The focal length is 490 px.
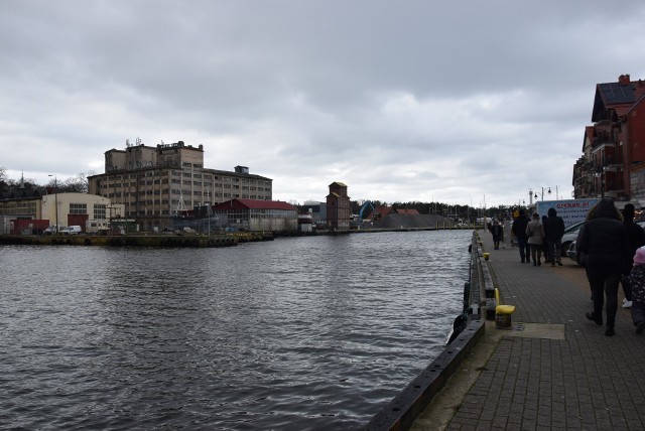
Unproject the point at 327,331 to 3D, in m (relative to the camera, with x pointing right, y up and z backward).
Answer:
(0.12, -3.10, -13.14)

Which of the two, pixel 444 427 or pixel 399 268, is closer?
pixel 444 427

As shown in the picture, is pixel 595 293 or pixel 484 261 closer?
pixel 595 293

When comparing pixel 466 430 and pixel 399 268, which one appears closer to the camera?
pixel 466 430

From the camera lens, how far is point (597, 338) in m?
7.79

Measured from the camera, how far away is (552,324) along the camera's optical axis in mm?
8844

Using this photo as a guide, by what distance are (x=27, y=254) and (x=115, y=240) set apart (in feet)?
68.6

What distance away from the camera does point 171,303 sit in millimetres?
18547

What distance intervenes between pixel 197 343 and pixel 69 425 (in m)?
4.58

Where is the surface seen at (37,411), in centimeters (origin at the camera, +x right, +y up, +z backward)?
(-475, -327, -823)

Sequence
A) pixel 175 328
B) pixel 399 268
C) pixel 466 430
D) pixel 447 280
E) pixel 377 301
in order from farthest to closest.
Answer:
pixel 399 268 → pixel 447 280 → pixel 377 301 → pixel 175 328 → pixel 466 430

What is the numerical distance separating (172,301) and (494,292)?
12.9 m

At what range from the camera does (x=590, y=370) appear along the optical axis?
20.4 ft

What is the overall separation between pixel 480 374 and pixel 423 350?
4984 millimetres

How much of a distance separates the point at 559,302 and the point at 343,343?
5.00 metres

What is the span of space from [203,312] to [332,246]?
56086 millimetres

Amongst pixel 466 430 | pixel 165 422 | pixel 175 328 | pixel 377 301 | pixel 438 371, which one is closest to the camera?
pixel 466 430

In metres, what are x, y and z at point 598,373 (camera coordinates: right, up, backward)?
(3.42, -1.96, -6.11)

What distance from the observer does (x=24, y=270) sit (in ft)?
111

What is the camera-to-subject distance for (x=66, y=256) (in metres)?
49.8

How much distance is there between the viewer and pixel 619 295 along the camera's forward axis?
39.2 ft

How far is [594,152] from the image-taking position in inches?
2110

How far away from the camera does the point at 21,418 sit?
26.1ft
